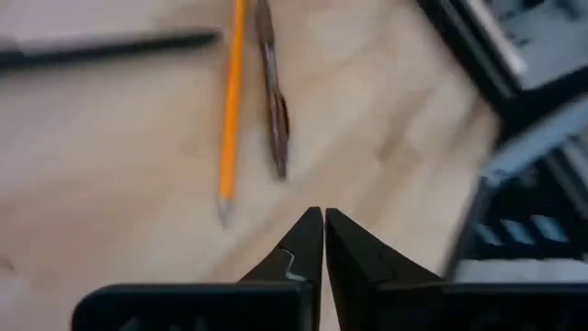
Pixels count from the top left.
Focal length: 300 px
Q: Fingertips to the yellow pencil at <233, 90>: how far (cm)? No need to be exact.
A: That's about 12 centimeters.
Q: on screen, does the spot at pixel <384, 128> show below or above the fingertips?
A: In the image, the spot at pixel <384, 128> is above the fingertips.
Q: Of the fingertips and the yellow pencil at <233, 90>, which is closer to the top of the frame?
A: The yellow pencil at <233, 90> is nearer the top of the frame than the fingertips.
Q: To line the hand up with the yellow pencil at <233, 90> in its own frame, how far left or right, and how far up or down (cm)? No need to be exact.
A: It's 5 centimeters to the left and 4 centimeters up in the gripper's frame.
